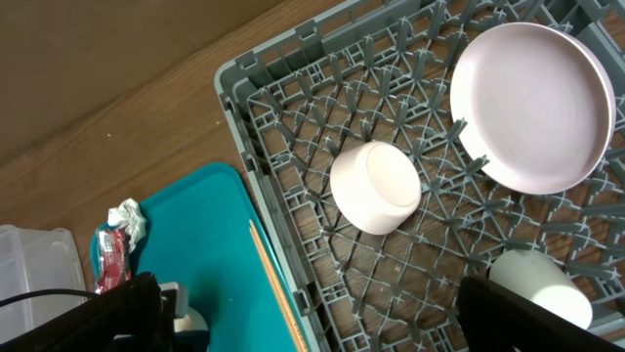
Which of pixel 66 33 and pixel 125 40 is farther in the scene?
pixel 125 40

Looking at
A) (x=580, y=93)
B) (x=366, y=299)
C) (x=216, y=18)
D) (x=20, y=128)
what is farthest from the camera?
(x=20, y=128)

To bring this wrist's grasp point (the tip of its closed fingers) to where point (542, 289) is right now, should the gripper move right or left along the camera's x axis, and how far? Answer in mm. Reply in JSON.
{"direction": "right", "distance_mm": 237}

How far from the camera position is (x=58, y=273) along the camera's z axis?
52.3 centimetres

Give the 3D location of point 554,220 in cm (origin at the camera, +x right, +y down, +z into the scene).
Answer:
(31.9, 6.0, 41.0)

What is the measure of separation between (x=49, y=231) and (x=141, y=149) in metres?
0.206

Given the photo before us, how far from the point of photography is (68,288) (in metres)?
0.529

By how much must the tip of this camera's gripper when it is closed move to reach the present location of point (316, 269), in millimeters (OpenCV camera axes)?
(11, 105, 372)

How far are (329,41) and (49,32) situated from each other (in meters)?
0.407

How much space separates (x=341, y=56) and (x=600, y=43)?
1.109ft

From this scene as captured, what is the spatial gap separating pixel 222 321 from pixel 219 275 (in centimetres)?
6.9

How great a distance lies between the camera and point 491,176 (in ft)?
1.291

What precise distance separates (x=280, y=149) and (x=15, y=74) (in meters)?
0.429

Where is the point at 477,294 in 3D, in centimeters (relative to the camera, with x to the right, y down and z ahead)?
(4.5, 3.3, 8.5)

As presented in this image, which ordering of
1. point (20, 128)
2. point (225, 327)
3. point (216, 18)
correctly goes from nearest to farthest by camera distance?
1. point (225, 327)
2. point (216, 18)
3. point (20, 128)

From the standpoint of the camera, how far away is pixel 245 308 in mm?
486

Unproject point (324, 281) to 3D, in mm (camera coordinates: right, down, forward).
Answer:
(22, 155, 461)

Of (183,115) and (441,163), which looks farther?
(183,115)

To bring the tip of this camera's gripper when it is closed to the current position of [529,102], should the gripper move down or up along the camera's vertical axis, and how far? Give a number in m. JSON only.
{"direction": "up", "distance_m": 0.112}

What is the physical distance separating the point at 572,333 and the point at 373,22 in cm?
48.9

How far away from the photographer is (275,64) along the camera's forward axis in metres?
0.486

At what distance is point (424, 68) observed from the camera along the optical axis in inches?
19.01

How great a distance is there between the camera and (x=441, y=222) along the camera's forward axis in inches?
17.31

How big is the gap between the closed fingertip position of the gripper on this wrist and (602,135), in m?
0.322

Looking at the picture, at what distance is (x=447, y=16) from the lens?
0.474 m

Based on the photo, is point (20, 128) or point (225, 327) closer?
point (225, 327)

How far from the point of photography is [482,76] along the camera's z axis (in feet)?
1.213
